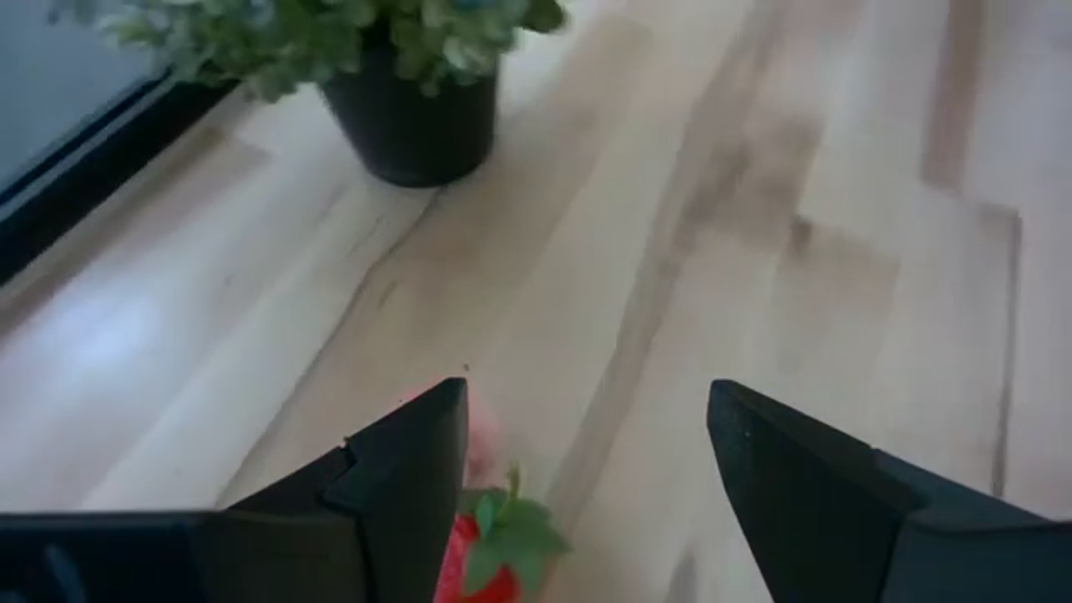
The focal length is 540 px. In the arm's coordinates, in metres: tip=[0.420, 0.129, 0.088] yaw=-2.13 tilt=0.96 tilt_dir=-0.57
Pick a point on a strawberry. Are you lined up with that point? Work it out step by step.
Strawberry: at (486, 550)
Going straight down, the gripper lands at: (571, 507)
Error right in the picture ~ -0.026 m
Error up in the picture ~ -0.014 m
Picture right, in the arm's axes = (cos(yaw), sin(yaw)) = (cos(-2.13), sin(-2.13)) = (-0.531, -0.848)
Picture up, in the arm's axes = (-sin(yaw), cos(yaw)) = (0.848, -0.531)
Move = error right * picture right + error up * picture up = -0.026 * (-0.531, -0.848) + (-0.014) * (0.848, -0.531) = (0.002, 0.029) m
New position = tip + move = (0.420, 0.129) + (0.002, 0.029) = (0.422, 0.158) m
Distance to move = sqrt(0.002**2 + 0.029**2) = 0.029 m
Lined up (within 0.02 m)? 0.029 >= 0.02, so no
